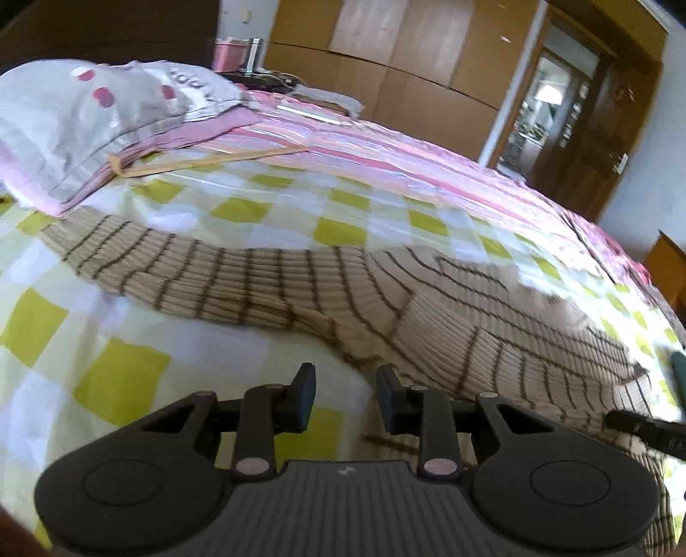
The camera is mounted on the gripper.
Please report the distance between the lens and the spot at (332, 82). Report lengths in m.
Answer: The range from the camera to the spot at (332, 82) is 1.79 m.
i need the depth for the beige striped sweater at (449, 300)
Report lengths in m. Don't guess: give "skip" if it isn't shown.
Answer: Along the camera's viewing axis, the beige striped sweater at (449, 300) is 0.28 m out.
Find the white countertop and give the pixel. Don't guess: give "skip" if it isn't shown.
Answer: skip
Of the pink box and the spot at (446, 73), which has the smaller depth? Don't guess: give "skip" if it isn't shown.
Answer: Comparing how far the pink box and the spot at (446, 73) are from the camera, the nearer is the pink box.
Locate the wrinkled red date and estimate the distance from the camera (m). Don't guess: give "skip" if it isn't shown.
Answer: skip
